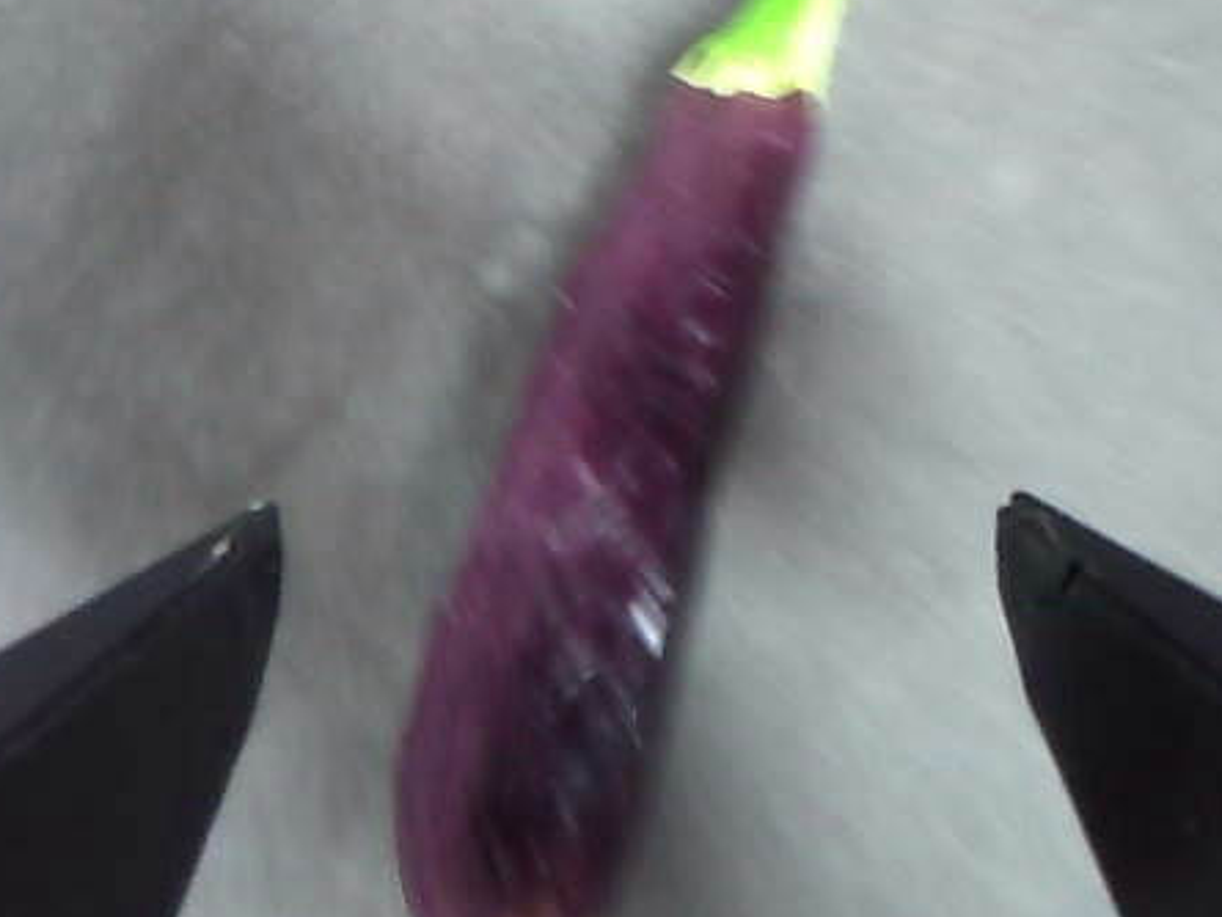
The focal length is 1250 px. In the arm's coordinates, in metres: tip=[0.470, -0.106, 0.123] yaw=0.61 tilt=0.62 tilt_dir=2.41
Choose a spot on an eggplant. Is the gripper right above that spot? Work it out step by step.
Eggplant: at (623, 483)
Spot straight below the gripper: (736, 564)
Gap right in the image ≈ -0.015 m
Gap up in the image ≈ 0.012 m
Image right, in the arm's axes = (cos(yaw), sin(yaw)) = (cos(0.61), sin(0.61)) = (0.820, 0.573)
Image up, in the arm's axes = (-sin(yaw), cos(yaw)) = (-0.573, 0.820)
Move = gap right · image right + gap up · image up = -0.015 · (0.820, 0.573) + 0.012 · (-0.573, 0.820) = (-0.019, 0.001) m
Goal = tip + move = (0.470, -0.106) + (-0.019, 0.001) = (0.451, -0.105) m
Distance to move = √((-0.019)² + 0.001²) = 0.019 m
Lined up (within 0.02 m)? 0.019 < 0.02, so yes
